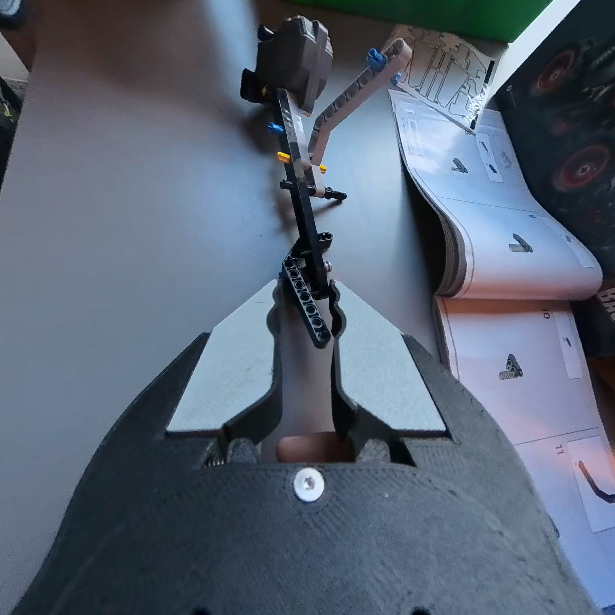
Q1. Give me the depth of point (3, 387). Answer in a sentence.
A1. The depth of point (3, 387) is 11 cm.

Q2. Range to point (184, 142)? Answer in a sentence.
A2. In camera coordinates, point (184, 142) has a depth of 16 cm.

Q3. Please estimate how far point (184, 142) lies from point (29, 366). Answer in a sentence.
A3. The estimated distance from point (29, 366) to point (184, 142) is 15 cm.

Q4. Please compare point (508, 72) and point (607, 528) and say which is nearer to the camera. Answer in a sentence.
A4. In the comparison between point (508, 72) and point (607, 528), the closer to the camera is point (607, 528).

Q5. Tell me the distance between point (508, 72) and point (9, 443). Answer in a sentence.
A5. A string stretched from point (508, 72) to point (9, 443) would measure 48 cm.

